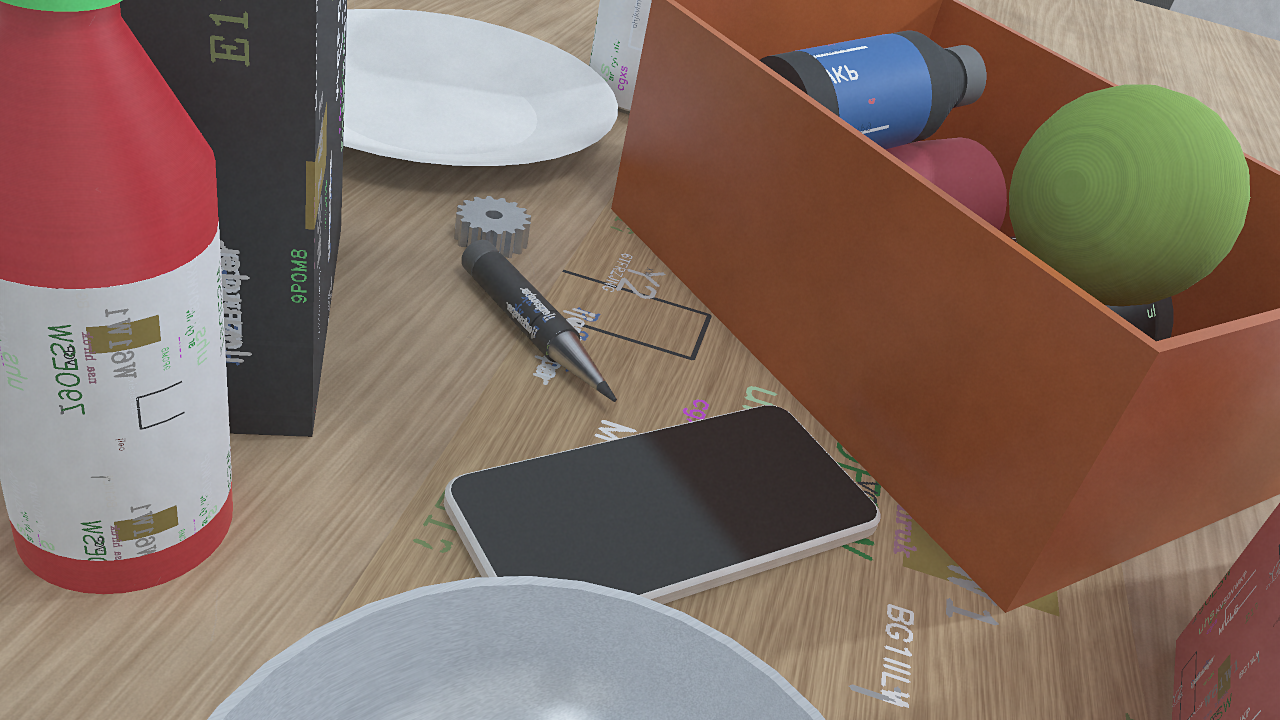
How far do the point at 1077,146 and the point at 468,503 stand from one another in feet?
0.825

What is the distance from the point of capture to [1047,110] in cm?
56.2

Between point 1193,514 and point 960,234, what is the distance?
16.7 cm

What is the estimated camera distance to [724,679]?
0.928ft

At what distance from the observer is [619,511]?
15.02 inches

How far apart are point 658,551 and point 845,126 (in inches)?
7.16

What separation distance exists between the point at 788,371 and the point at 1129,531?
151mm

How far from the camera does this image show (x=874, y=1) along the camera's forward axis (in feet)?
1.909

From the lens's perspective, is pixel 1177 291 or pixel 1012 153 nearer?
pixel 1177 291

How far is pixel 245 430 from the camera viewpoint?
38.8 centimetres

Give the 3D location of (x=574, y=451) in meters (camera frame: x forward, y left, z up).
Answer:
(0.403, 0.025, -0.035)

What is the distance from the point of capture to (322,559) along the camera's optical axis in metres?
0.350

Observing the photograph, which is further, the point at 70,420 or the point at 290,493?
the point at 290,493

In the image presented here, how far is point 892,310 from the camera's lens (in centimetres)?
41.1

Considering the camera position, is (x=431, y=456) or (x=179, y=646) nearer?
(x=179, y=646)

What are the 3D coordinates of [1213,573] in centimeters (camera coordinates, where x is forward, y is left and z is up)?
(43.0, -23.3, -8.7)

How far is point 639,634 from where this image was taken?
11.38 inches

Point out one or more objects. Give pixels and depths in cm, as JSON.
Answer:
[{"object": "plate", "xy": [466, 92], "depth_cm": 66.0}, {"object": "phone", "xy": [664, 507], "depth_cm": 38.8}]
